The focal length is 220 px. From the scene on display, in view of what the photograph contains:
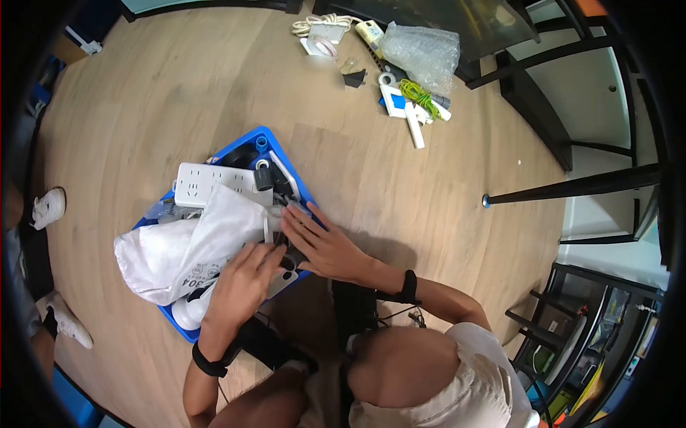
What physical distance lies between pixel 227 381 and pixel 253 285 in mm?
517

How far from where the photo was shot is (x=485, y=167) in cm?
63.2

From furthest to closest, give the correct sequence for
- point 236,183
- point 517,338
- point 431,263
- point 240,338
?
1. point 517,338
2. point 431,263
3. point 240,338
4. point 236,183

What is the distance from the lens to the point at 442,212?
0.593 m

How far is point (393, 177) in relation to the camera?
1.764 ft

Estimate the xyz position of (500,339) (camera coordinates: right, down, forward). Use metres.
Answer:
(0.895, 0.692, 0.830)

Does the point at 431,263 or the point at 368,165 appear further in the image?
the point at 431,263

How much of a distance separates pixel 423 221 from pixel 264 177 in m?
0.430

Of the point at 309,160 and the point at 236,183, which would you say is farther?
the point at 309,160

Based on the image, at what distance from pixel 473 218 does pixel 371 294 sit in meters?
0.435

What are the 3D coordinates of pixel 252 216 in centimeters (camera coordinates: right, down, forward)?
(-13.8, 0.1, 32.5)

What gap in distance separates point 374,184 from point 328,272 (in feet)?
0.852

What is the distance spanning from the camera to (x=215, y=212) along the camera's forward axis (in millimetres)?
307

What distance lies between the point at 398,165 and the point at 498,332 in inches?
40.39

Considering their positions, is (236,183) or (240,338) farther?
(240,338)

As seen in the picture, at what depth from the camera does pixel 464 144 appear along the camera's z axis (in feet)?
1.956

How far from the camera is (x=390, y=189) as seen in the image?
1.764ft

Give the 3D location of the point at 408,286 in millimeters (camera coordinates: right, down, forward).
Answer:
(122, 126, 368)

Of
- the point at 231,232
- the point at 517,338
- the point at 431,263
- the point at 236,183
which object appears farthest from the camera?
the point at 517,338

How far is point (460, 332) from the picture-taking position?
25.4cm

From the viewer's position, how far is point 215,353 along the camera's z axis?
229 millimetres

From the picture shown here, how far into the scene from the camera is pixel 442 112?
1.748 feet

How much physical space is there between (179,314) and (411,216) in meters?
0.621
